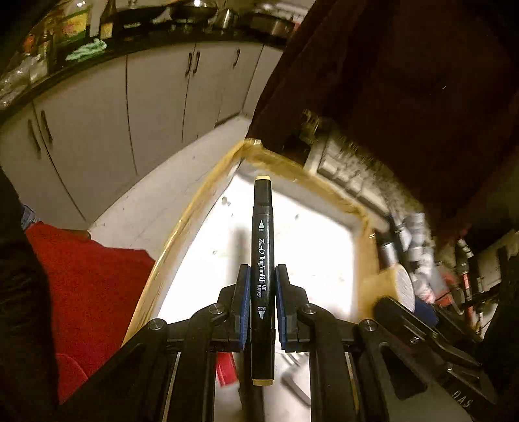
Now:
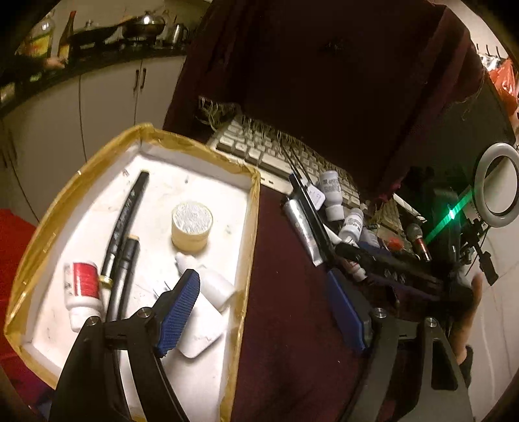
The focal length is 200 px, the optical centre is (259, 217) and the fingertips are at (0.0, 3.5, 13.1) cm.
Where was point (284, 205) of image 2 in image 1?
[380, 247]
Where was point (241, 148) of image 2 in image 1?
[344, 177]
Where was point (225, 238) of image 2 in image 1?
[339, 286]
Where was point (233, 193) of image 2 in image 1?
[340, 232]
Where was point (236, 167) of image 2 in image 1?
[349, 207]
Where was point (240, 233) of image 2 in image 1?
[351, 281]
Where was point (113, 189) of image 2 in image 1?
[214, 224]
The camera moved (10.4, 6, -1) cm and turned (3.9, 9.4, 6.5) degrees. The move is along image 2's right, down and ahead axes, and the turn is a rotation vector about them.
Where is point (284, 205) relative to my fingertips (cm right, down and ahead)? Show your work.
Same point in image 1: (380, 247)
Lens distortion: too large to triangulate
Depth ~ 28.6 cm
Right of the camera = (x - centre x) * depth / focal length = (284 - 259) * 28.6 / 200 = 3.6 cm
Down from the camera = (y - centre y) * depth / focal length = (205 - 217) * 28.6 / 200 = -1.7 cm
Offset = (right, down, depth) - fingertips = (3.6, -1.7, 28.6) - (0.0, 3.5, 13.1) = (3.6, -5.2, 15.5) cm
If I closed now, would that point be between the fingertips? no
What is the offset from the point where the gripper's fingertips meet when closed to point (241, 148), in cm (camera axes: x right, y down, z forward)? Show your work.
Same point in image 1: (344, 177)
Lens distortion: too large to triangulate
Depth ~ 32.0 cm
Right of the camera ~ -3.0 cm
Down from the camera ~ -11.6 cm
Offset = (right, down, depth) - fingertips = (-3.0, -11.6, 32.0) - (0.0, 3.5, 13.1) = (-3.0, -15.1, 18.9) cm
If I closed now, would that point be between the fingertips? no
